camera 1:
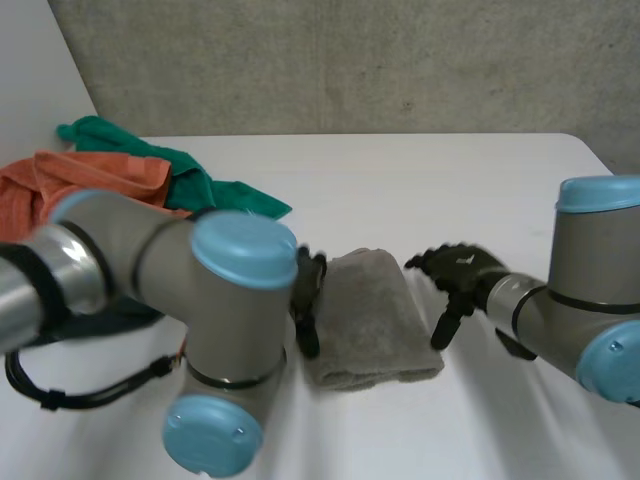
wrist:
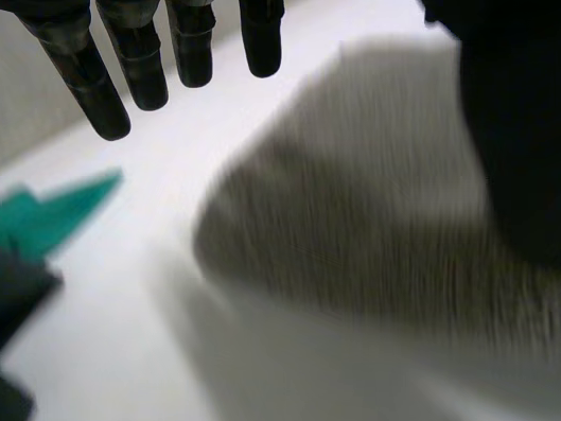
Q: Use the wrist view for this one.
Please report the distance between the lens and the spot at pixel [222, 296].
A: ~21.3 centimeters
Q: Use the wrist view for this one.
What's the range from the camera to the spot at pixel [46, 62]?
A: ~59.7 centimeters
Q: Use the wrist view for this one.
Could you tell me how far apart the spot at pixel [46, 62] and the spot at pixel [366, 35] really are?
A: ~45.1 centimeters
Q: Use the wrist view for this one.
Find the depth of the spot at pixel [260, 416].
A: ~15.7 centimeters
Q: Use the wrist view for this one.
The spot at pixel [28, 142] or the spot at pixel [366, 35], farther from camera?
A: the spot at pixel [28, 142]
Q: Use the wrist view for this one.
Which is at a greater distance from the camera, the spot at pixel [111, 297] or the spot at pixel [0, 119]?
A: the spot at pixel [0, 119]
